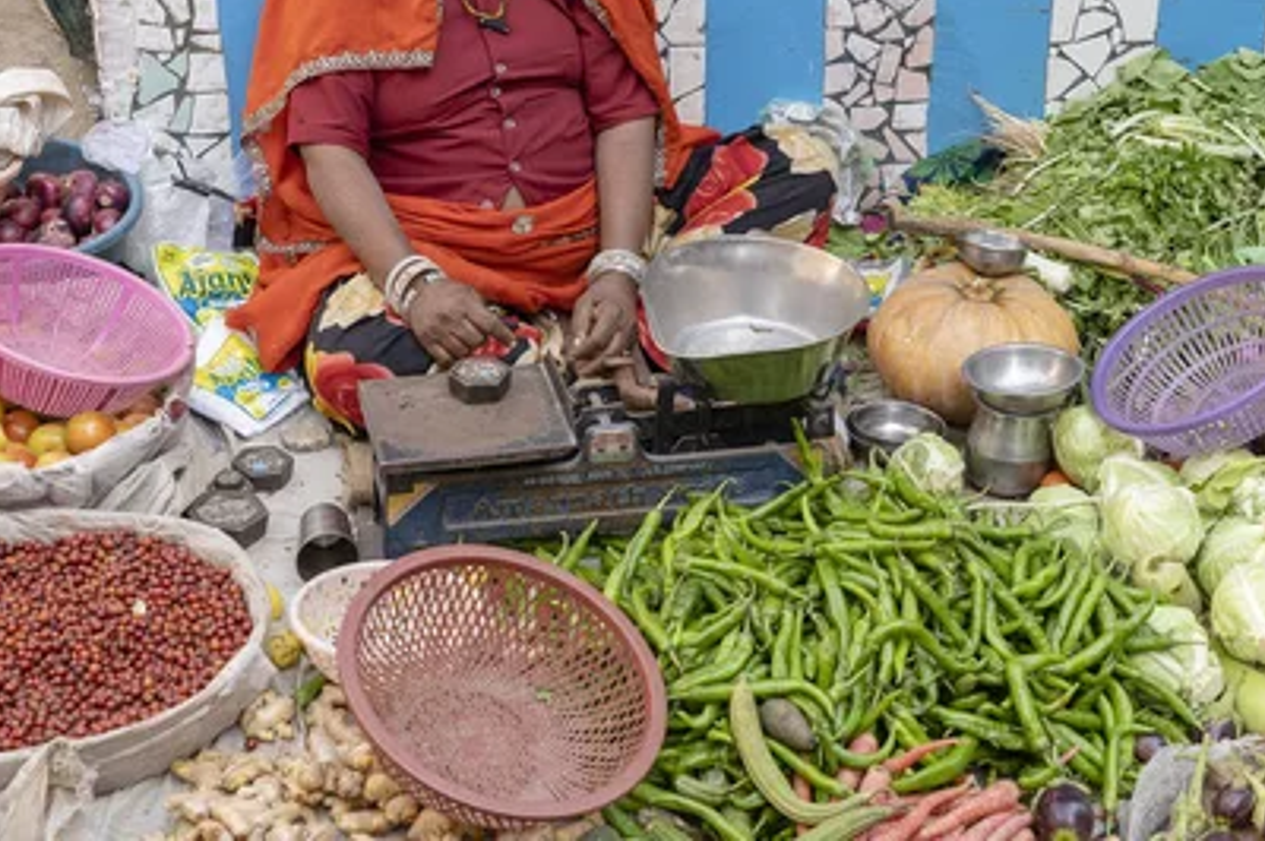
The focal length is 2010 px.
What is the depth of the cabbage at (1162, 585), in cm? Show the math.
Edges: (1129, 576), (1202, 595)
True size ≈ 13.4 cm
Size in the image = sqrt((1202 - 1129)^2 + (595 - 576)^2) = 75 px
Depth = focal length * true size / size in the image = 2010 * 13.4 / 75 = 359.1 cm
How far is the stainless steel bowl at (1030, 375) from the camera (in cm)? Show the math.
Edges: (962, 374), (1084, 374)
True size ≈ 25.2 cm
Size in the image = 1084 - 962 = 122 px
Depth = focal length * true size / size in the image = 2010 * 25.2 / 122 = 415.2 cm
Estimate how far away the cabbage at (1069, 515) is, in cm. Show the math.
Edges: (1028, 502), (1101, 544)
True size ≈ 15.7 cm
Size in the image = sqrt((1101 - 1028)^2 + (544 - 502)^2) = 84 px
Depth = focal length * true size / size in the image = 2010 * 15.7 / 84 = 375.7 cm
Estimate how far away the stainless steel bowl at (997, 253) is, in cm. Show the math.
Edges: (957, 253), (1028, 253)
True size ≈ 15.4 cm
Size in the image = 1028 - 957 = 71 px
Depth = focal length * true size / size in the image = 2010 * 15.4 / 71 = 436.0 cm
